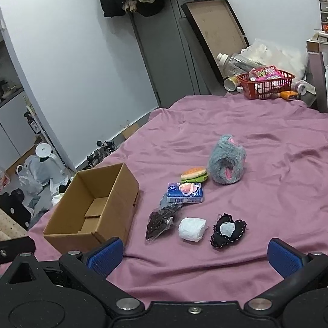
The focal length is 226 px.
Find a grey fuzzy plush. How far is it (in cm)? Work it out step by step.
Location: (226, 164)
Opposite edges: (223, 185), (230, 135)
Span in pixels = sqrt((230 - 223)^2 + (185 - 135)^2) = 50 px
Real span ≈ 10.4 cm
Distance = focal length * real span / span in pixels = 226 * 10.4 / 50 = 47.0 cm
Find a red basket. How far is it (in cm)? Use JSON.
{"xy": [267, 82], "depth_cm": 72.0}
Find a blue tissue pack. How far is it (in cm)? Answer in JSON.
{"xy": [185, 193], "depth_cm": 44.8}
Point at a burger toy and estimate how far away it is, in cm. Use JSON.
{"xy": [195, 174], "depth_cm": 48.5}
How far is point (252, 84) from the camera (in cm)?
73.0
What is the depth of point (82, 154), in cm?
149.7
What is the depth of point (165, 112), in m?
0.781
